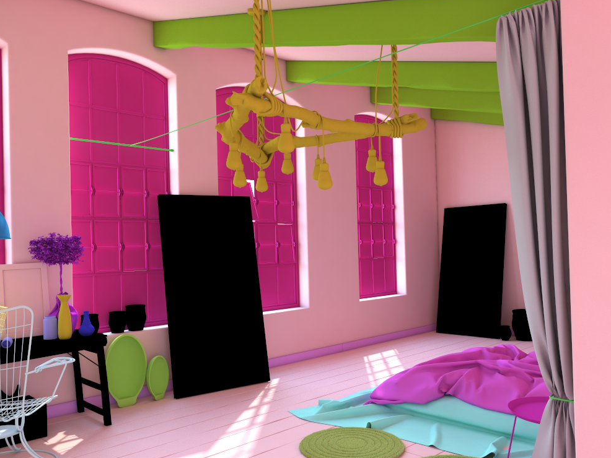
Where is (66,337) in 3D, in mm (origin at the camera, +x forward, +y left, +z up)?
(4752, 2074, -945)

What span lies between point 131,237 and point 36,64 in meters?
1.98

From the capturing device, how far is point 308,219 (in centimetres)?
776

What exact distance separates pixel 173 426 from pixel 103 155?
2.95 metres

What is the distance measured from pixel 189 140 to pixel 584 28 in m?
4.67

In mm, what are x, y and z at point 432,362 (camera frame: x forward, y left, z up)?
(5335, -1235, -1301)

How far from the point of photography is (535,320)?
2.86m

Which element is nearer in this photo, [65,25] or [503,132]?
[65,25]

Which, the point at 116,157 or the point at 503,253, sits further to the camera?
the point at 503,253

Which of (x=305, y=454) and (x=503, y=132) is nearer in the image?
(x=305, y=454)

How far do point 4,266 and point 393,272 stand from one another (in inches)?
244

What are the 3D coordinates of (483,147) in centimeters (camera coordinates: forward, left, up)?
(945, -305, 140)

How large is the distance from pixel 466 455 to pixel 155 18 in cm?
522

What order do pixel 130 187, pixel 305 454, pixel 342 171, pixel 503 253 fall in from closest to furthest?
pixel 305 454
pixel 130 187
pixel 342 171
pixel 503 253

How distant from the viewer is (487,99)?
741cm

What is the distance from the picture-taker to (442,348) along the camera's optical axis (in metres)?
8.17

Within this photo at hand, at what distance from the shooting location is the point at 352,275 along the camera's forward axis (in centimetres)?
837

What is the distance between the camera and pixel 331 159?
815 centimetres

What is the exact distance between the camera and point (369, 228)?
9026 mm

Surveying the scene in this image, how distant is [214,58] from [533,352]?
4.96 meters

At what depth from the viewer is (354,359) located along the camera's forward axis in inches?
295

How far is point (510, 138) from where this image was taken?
118 inches

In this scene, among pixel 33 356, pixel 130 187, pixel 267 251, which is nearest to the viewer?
pixel 33 356
